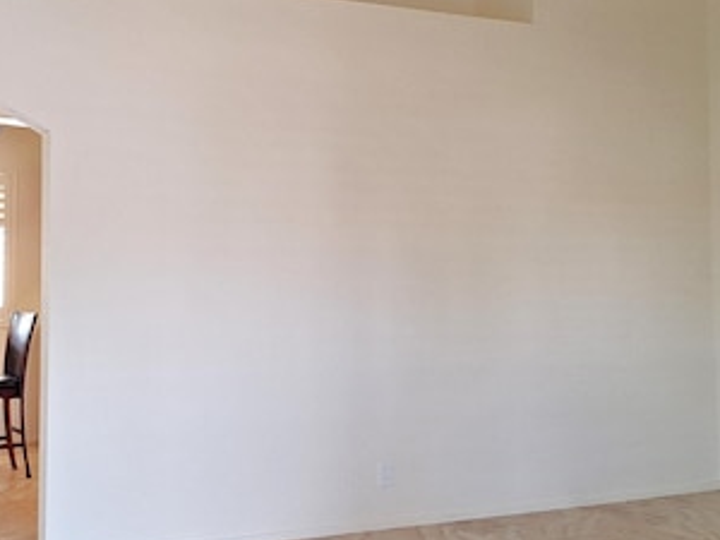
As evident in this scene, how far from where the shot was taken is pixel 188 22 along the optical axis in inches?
194

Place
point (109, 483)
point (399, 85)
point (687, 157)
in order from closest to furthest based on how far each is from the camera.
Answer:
point (109, 483)
point (399, 85)
point (687, 157)

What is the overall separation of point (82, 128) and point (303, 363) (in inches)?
62.6

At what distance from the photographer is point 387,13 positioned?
5.57m

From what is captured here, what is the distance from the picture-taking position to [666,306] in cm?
658

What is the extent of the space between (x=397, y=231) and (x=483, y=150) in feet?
2.42

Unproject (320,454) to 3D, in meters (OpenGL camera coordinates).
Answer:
(-0.20, -0.91, -5.33)

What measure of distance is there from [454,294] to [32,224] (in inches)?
144

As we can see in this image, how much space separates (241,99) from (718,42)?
3.26m

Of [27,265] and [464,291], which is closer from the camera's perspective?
[464,291]

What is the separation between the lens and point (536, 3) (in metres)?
6.14

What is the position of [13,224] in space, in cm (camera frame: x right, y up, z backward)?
(-261, 34, -777)

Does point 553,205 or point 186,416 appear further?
point 553,205

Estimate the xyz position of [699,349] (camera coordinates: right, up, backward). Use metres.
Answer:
(2.01, -0.47, -6.73)

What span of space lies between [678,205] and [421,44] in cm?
201

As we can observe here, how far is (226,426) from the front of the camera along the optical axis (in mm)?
5029

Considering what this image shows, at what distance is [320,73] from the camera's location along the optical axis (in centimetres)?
532

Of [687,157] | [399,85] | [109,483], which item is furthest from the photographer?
[687,157]

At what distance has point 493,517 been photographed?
5.87m

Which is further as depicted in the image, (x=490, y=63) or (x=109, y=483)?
(x=490, y=63)

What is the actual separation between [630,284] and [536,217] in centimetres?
78

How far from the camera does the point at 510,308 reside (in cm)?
598

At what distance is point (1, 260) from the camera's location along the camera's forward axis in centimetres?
771
